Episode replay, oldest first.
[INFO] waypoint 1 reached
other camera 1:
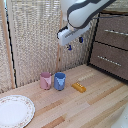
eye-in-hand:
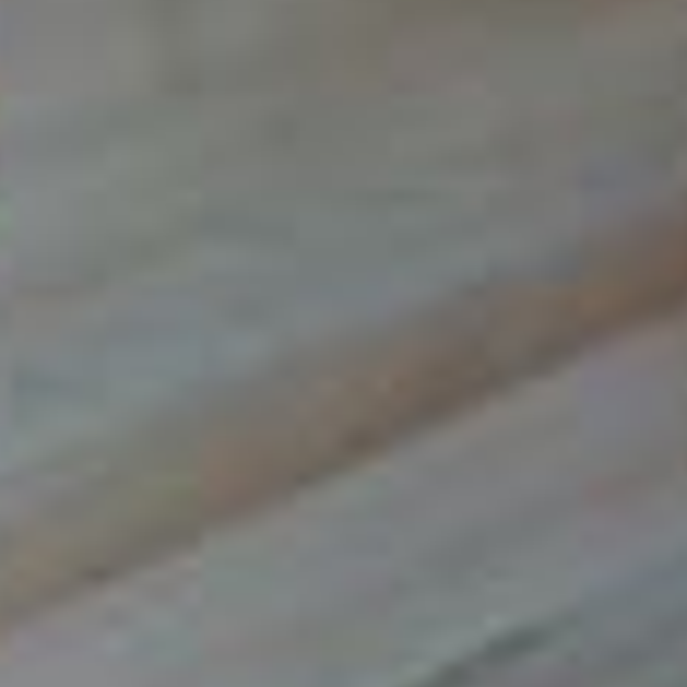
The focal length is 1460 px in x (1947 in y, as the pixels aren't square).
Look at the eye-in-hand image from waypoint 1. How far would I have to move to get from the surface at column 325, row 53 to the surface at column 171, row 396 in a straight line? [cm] 9.0 centimetres
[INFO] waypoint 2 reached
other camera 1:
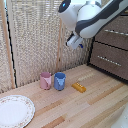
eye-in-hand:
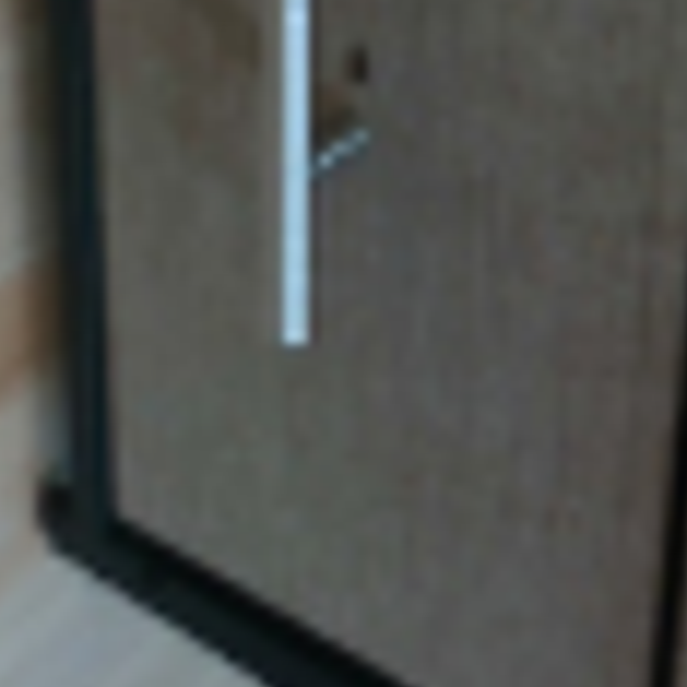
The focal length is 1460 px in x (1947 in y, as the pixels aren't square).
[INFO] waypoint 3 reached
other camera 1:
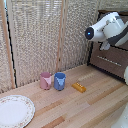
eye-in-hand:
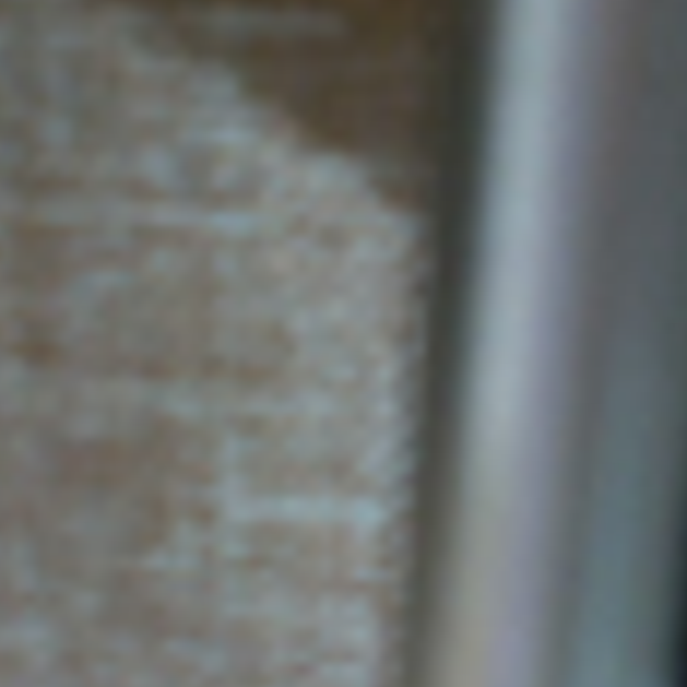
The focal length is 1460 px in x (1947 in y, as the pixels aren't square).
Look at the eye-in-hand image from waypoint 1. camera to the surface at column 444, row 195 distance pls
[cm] 47.7 centimetres
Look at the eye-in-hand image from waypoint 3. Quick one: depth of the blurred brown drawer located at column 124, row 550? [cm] 8.8 centimetres
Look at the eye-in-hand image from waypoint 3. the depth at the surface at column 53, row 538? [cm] 8.8 centimetres
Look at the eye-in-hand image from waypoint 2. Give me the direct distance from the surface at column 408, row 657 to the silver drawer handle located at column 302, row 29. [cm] 14.7 centimetres
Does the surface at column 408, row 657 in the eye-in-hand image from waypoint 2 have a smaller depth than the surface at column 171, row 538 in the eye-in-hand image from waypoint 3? no
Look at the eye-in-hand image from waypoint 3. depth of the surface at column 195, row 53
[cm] 7.9 centimetres
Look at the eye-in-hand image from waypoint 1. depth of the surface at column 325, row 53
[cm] 44.1 centimetres
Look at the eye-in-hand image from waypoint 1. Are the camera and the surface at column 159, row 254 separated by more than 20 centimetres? yes
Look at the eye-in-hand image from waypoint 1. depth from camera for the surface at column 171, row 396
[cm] 44.5 centimetres
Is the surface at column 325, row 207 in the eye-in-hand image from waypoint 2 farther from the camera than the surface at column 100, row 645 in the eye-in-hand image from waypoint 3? yes
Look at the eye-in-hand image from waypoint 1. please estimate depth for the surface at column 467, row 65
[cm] 46.9 centimetres
